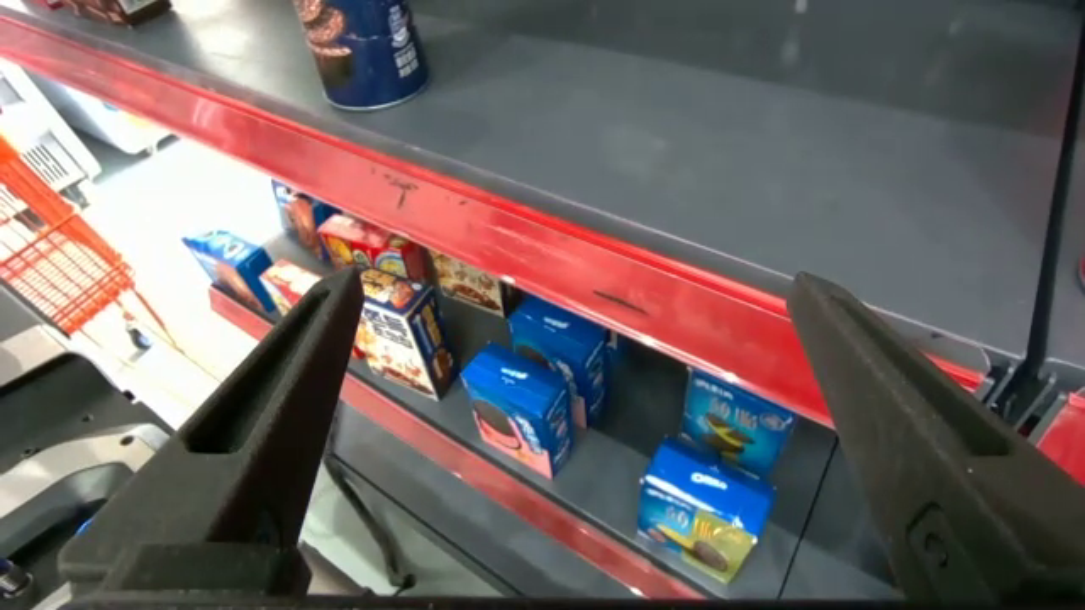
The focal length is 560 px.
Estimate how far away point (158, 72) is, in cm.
41.1
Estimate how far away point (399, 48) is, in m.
0.321
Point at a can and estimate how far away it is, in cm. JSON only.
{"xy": [360, 31], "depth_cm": 30.6}
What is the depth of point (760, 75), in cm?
30.8
